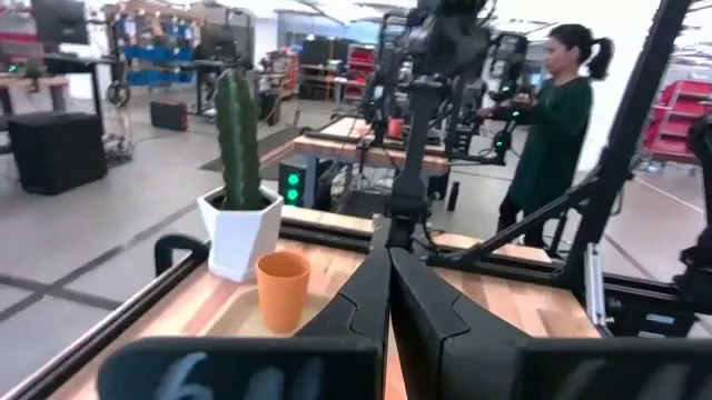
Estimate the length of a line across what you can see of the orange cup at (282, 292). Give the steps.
True size: about 6.7 cm
Endpoints: (258, 292), (306, 292)
Size in pixels = 306 - 258 = 48 px
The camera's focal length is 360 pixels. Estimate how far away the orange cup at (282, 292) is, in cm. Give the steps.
Distance = focal length * true size / size in pixels = 360 * 6.7 / 48 = 50.2 cm
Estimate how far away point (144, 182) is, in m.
3.35
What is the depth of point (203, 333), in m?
0.49
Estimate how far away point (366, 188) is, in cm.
299.7
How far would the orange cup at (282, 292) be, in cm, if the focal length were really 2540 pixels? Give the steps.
Distance = focal length * true size / size in pixels = 2540 * 6.7 / 48 = 354.5 cm
